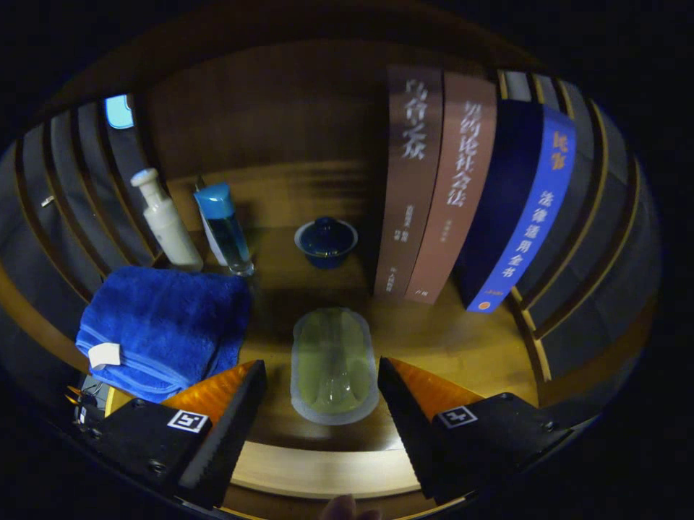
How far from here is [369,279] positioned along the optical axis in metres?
0.290

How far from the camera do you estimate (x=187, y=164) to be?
0.277m

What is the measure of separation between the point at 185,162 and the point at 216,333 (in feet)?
0.990

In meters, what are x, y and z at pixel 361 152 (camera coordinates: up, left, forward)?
(0.162, -0.022, 0.281)

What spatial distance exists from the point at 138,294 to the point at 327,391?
21.4 centimetres

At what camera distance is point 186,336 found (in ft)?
0.499

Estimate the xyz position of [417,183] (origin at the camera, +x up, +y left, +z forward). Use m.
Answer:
(0.063, -0.052, 0.159)

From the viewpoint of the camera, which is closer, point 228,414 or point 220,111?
point 228,414

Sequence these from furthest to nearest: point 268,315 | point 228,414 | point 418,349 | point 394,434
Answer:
point 268,315, point 418,349, point 394,434, point 228,414

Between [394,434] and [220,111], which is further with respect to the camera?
[220,111]

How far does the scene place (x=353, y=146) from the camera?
0.905ft

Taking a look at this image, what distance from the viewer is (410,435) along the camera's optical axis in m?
0.075

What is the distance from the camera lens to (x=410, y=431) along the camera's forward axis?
77mm

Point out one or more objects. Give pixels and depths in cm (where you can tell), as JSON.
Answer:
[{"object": "pale green oval soap dish", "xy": [334, 365], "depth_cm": 15.8}, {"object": "folded blue towel", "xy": [161, 328], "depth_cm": 15.1}, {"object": "clear blue bottle", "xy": [224, 227]}, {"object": "cream pump bottle", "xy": [166, 220], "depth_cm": 22.2}, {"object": "wooden tabletop", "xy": [468, 347], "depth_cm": 21.1}, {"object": "small dark blue lidded cup", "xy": [325, 242], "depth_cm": 27.5}]

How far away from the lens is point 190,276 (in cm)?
20.4

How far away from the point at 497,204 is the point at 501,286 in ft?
0.312

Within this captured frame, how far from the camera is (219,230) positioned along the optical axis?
0.231m

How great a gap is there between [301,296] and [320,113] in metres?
0.261
